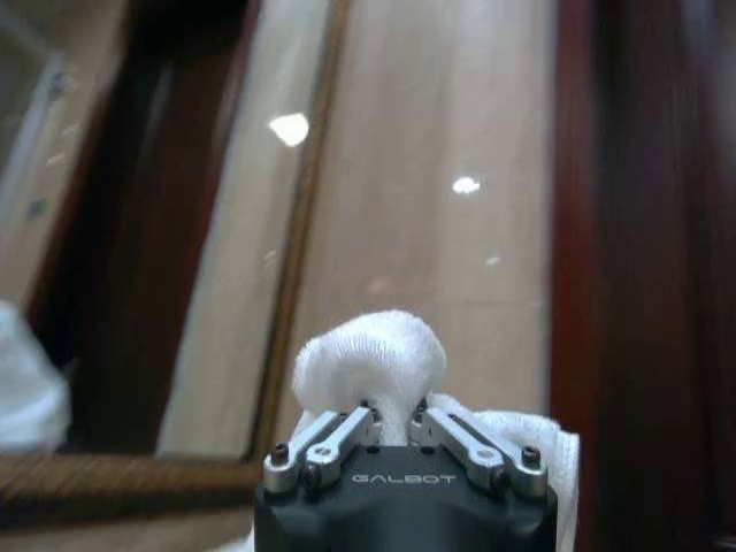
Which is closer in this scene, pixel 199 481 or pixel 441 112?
pixel 199 481

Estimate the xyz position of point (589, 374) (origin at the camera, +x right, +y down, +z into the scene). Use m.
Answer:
(0.270, 0.088, 0.469)

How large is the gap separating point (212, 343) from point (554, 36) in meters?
0.758

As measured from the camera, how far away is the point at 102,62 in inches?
54.85

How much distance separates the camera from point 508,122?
650 mm

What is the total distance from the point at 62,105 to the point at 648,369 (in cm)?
196.9

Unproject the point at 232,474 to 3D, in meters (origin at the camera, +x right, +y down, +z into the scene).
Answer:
(-0.182, 0.189, 0.486)

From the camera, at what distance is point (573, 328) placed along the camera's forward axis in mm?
489

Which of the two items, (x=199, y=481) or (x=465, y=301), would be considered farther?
(x=465, y=301)

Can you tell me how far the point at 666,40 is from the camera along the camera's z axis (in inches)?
25.92

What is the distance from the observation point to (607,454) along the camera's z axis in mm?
447

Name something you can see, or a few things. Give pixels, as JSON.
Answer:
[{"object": "towel", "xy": [374, 362]}]

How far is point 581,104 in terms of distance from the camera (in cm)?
56.5

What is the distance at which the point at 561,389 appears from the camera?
47.5cm

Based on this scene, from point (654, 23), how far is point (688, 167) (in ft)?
0.755

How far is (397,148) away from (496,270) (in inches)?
10.80

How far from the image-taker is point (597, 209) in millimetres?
525

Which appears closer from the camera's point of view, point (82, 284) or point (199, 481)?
point (199, 481)
